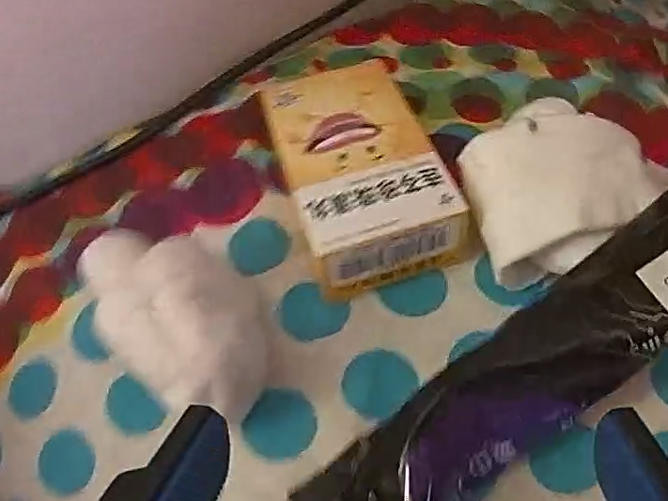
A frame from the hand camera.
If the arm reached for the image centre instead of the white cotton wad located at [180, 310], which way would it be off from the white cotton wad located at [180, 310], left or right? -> Right.
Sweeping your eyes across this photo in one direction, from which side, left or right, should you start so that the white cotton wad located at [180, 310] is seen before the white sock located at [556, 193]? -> Left.
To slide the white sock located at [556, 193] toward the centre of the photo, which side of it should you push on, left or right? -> Right.
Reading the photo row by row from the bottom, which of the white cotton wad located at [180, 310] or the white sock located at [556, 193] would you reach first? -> The white cotton wad.
